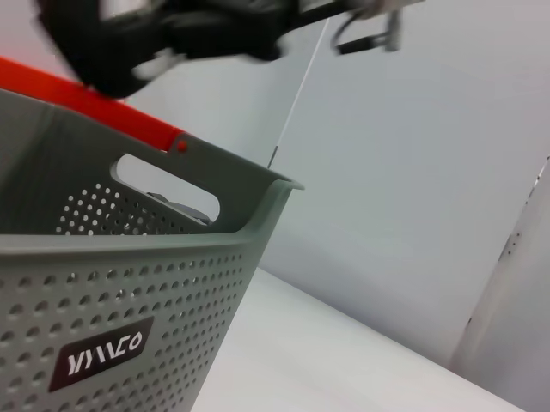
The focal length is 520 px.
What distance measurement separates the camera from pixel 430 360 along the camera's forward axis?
32.97 inches

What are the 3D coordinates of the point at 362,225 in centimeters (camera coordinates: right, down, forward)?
(15.3, 2.6, 86.1)

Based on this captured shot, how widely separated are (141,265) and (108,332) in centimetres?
3.2

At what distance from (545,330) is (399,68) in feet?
1.50

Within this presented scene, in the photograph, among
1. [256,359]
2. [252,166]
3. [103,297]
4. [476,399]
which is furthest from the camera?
[476,399]

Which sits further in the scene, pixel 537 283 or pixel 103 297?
pixel 537 283

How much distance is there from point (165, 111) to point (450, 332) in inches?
21.78

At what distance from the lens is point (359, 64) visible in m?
0.85

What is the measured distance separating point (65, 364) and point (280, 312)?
1.730 ft

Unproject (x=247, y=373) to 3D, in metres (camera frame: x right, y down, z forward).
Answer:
(-0.021, 0.157, 0.502)

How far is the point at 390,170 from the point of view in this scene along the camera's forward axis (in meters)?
0.84

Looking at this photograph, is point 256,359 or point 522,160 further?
point 522,160

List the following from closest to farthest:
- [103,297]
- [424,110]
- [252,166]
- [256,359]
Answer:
1. [103,297]
2. [252,166]
3. [256,359]
4. [424,110]

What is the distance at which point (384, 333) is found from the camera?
2.818 feet

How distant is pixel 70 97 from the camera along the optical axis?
452 mm

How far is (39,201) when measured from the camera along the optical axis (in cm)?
46.0

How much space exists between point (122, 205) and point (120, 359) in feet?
0.74

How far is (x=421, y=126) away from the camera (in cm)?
82.6

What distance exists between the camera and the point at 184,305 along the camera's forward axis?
0.28m

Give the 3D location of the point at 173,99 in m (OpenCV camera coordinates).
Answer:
(-0.112, -0.129, 0.615)

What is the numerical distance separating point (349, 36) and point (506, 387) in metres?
0.60

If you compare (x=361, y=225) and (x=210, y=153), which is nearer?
(x=210, y=153)

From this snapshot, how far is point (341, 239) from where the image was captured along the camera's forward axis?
87.2cm
